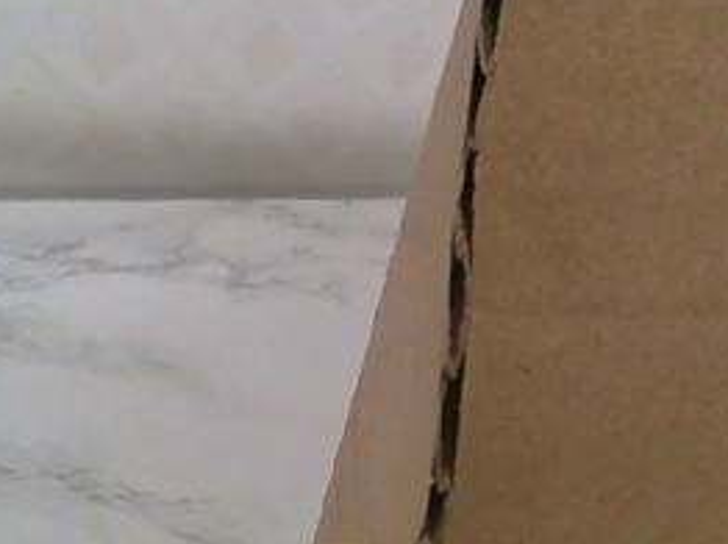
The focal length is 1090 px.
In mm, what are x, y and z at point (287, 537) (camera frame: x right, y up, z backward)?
(-22, -78, -319)

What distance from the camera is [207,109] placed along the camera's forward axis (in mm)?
459

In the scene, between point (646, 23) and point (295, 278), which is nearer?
point (646, 23)

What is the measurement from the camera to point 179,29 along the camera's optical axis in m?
0.430

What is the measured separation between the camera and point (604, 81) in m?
0.095

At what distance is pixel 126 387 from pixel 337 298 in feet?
0.306

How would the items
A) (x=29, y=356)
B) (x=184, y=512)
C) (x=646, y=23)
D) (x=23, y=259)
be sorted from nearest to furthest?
(x=646, y=23) < (x=184, y=512) < (x=29, y=356) < (x=23, y=259)

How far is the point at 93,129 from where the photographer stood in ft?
1.471

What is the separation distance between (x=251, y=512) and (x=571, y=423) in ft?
0.701

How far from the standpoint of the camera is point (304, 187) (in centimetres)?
50.0

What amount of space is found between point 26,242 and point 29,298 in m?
0.032

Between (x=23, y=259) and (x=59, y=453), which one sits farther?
(x=23, y=259)

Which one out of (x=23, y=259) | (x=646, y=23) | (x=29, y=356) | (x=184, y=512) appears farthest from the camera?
(x=23, y=259)

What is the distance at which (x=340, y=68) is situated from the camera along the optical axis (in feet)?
1.523

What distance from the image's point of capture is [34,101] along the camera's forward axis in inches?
16.98

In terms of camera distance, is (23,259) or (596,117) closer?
(596,117)

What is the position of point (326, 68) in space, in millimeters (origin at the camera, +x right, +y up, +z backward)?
(-16, 87, -462)

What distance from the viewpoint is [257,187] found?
492 millimetres

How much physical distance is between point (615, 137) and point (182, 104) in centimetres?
37.1

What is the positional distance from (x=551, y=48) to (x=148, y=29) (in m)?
0.357

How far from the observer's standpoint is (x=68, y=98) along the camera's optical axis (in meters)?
0.435

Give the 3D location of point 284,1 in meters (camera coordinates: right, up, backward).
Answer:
(-0.031, 0.108, -0.435)

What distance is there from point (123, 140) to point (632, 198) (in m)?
0.375
